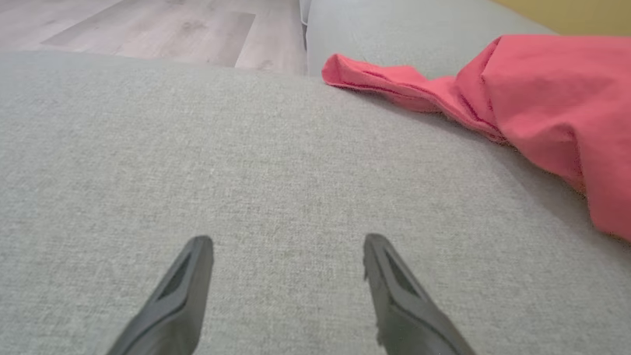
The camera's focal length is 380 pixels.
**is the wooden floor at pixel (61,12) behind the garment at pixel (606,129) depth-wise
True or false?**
True.

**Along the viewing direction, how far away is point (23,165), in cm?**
Roughly 18.7 centimetres.

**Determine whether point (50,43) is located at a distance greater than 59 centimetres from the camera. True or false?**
True.

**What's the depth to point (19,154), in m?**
Roughly 0.195 metres.

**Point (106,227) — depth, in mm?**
Roughly 160 millimetres.

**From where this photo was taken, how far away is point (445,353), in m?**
Roughly 0.068 metres.

